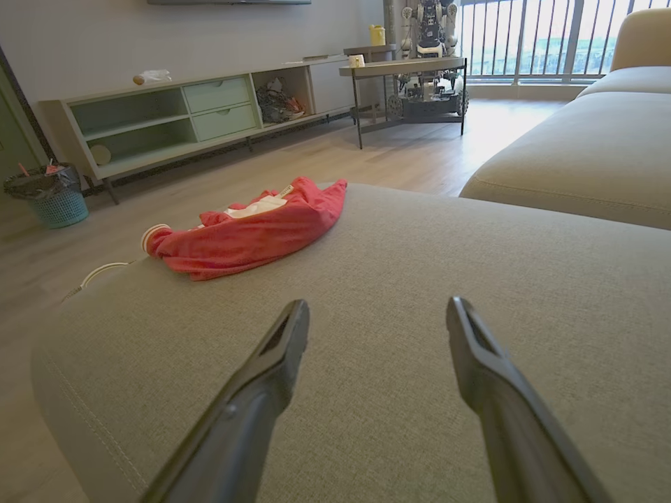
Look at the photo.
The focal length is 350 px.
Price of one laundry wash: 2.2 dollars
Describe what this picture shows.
A gripper reaches over a grey upholstered seat with a crumpled red garment on it, in a room with a low cabinet, a side table, a robot and a railing by the window.

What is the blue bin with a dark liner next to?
The blue bin is next to the long, low TV cabinet.

What's the range from the camera to the point at (170,292)?
37.3 centimeters

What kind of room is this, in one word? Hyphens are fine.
Living-room

Tell me the distance between the camera and the garment at (252,230).
37.0 centimeters

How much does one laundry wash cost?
2.2 dollars

